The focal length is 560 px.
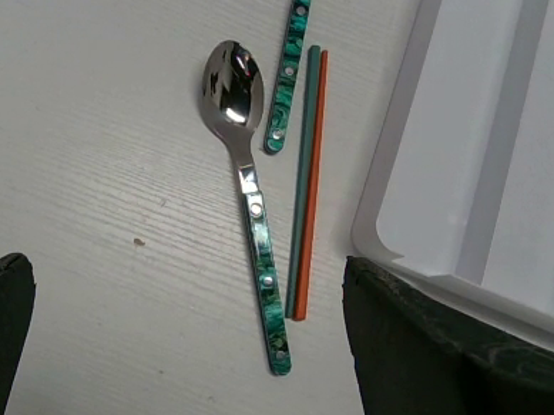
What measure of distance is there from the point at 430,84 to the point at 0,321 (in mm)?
368

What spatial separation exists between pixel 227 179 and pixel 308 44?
0.118m

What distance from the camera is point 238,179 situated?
0.365 meters

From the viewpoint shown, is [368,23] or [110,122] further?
[368,23]

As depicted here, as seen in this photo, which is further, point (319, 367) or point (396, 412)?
point (319, 367)

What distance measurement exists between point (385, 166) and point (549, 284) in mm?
148

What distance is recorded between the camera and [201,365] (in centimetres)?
33.8

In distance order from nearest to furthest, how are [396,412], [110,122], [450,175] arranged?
[396,412] < [110,122] < [450,175]

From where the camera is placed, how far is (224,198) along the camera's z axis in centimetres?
36.2

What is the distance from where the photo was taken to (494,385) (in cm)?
7.4

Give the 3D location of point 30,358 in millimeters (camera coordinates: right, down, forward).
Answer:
(-143, 88, 309)

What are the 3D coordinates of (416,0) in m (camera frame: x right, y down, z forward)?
(0.104, -0.157, 0.436)

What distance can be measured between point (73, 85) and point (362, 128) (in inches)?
7.82

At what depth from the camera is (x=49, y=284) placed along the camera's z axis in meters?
0.320

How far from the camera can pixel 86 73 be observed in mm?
349

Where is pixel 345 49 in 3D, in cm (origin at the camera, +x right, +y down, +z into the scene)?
(4.8, -11.4, 41.0)

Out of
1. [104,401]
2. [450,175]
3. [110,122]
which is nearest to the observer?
[104,401]

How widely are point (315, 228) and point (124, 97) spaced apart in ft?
0.499

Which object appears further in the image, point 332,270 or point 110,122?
point 332,270

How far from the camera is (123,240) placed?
0.338m

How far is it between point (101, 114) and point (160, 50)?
6.0 centimetres

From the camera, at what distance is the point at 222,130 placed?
1.182 ft

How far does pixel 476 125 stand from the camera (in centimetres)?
42.8
